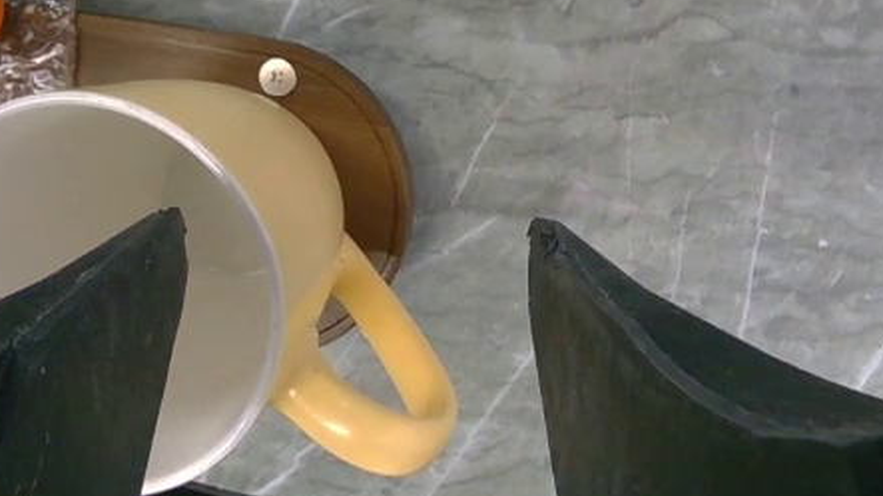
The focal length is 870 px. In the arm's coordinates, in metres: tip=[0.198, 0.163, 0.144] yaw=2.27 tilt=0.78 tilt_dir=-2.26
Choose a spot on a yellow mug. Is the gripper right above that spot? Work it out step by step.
Yellow mug: pixel (66, 162)
Where the gripper would land: (444, 137)
Gap right in the image ≈ -0.074 m
Gap up in the image ≈ 0.005 m (as if seen from straight overhead; perspective puts the point's pixel below the landing spot)
Image right, in the arm's axes = (cos(yaw), sin(yaw)) = (cos(2.27), sin(2.27)) = (-0.644, 0.765)
Image up, in the arm's axes = (-sin(yaw), cos(yaw)) = (-0.765, -0.644)
Move = gap right × image right + gap up × image up = -0.074 × (-0.644, 0.765) + 0.005 × (-0.765, -0.644) = (0.044, -0.060) m
Goal = tip + move = (0.198, 0.163) + (0.044, -0.060) = (0.242, 0.103) m
Distance to move = √(0.044² + (-0.060)²) = 0.074 m
Lined up (within 0.02 m)? 0.074 ≥ 0.02, so no
